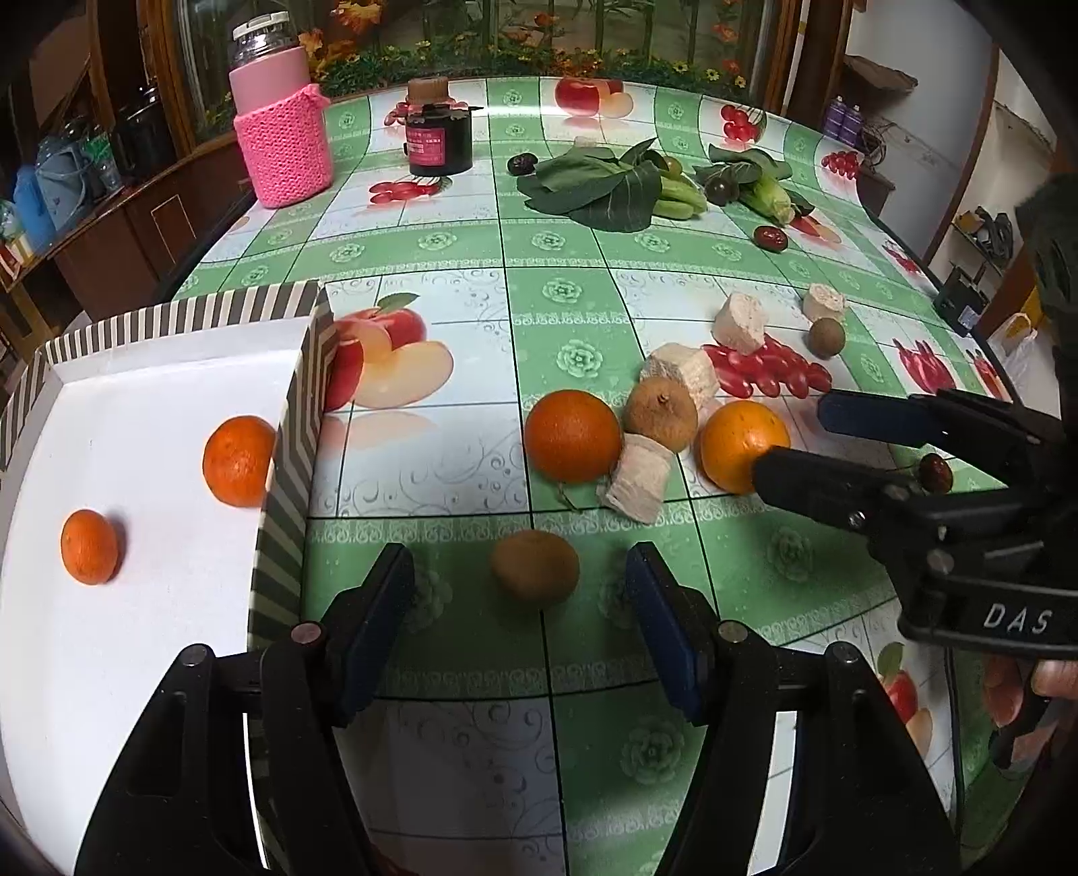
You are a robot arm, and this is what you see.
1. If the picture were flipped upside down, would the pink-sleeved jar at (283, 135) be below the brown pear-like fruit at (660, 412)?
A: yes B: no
A
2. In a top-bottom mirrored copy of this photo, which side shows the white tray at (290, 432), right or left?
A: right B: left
B
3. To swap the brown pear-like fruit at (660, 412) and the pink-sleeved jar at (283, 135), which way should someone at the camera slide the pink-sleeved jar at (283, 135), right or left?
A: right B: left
A
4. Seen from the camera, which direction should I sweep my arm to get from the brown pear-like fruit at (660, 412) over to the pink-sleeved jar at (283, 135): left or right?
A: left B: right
A
